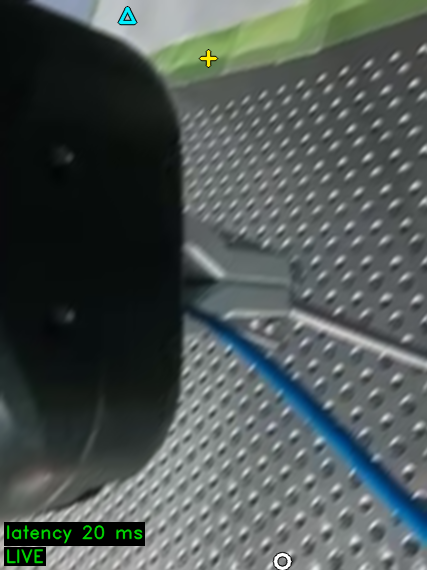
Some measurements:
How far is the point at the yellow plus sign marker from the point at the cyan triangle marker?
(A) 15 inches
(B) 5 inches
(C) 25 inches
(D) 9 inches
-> (D) 9 inches
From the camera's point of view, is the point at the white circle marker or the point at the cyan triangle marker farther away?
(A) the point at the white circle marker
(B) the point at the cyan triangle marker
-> (B) the point at the cyan triangle marker
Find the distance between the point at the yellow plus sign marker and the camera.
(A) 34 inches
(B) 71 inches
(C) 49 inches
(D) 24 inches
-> (D) 24 inches
